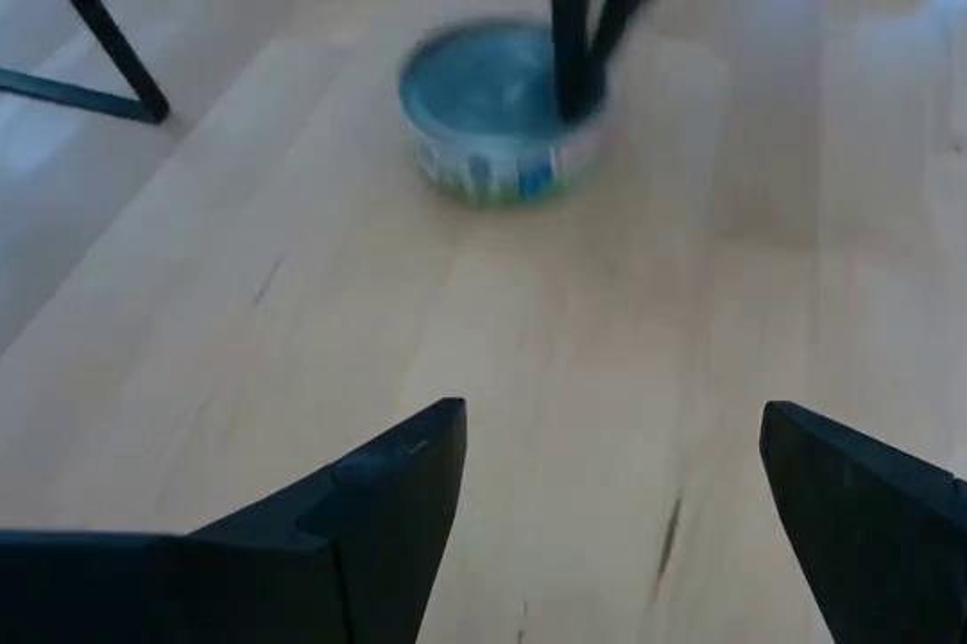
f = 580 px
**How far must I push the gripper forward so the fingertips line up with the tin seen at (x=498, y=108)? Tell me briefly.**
Estimated 0.16 meters.

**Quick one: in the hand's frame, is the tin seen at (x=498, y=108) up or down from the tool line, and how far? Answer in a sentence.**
Nudge it 0.06 meters up.

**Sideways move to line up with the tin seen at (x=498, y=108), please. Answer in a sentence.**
I'd say 0.03 meters left.

